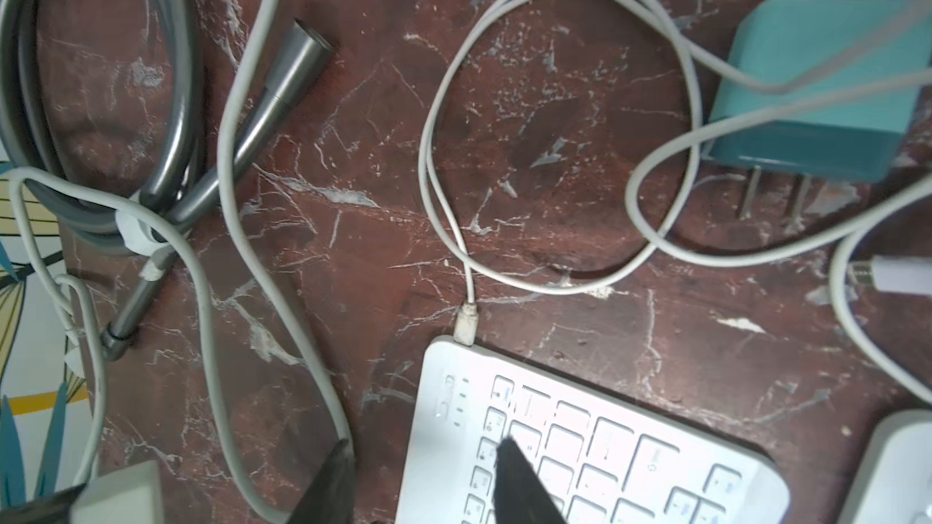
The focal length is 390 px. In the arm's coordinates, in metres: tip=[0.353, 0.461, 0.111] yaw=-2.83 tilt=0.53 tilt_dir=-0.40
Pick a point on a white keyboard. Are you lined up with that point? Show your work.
White keyboard: pixel (674, 503)
Where the gripper would land: (506, 328)
Error right in the picture ≈ 0.072 m
Error up in the picture ≈ -0.060 m
Picture right, in the arm's axes = (cos(yaw), sin(yaw)) = (cos(-2.83), sin(-2.83)) = (-0.952, -0.307)
Picture up, in the arm's axes = (-sin(yaw), cos(yaw)) = (0.307, -0.952)
Move = error right × picture right + error up × picture up = 0.072 × (-0.952, -0.307) + (-0.060) × (0.307, -0.952) = (-0.087, 0.035) m
Goal = tip + move = (0.353, 0.461) + (-0.087, 0.035) = (0.266, 0.496) m
Distance to move = √((-0.087)² + 0.035²) = 0.094 m
Lined up (within 0.02 m)? 0.094 ≥ 0.02, so no
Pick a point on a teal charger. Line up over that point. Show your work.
Teal charger: pixel (842, 142)
Where the gripper would land: (506, 328)
Error right in the picture ≈ 0.098 m
Error up in the picture ≈ 0.075 m
Picture right, in the arm's axes = (cos(yaw), sin(yaw)) = (cos(-2.83), sin(-2.83)) = (-0.952, -0.307)
Picture up, in the arm's axes = (-sin(yaw), cos(yaw)) = (0.307, -0.952)
Move = error right × picture right + error up × picture up = 0.098 × (-0.952, -0.307) + 0.075 × (0.307, -0.952) = (-0.070, -0.101) m
Goal = tip + move = (0.353, 0.461) + (-0.070, -0.101) = (0.283, 0.360) m
Distance to move = √((-0.070)² + (-0.101)²) = 0.123 m
Lined up before the move (within 0.02 m)? 0.123 ≥ 0.02, so no
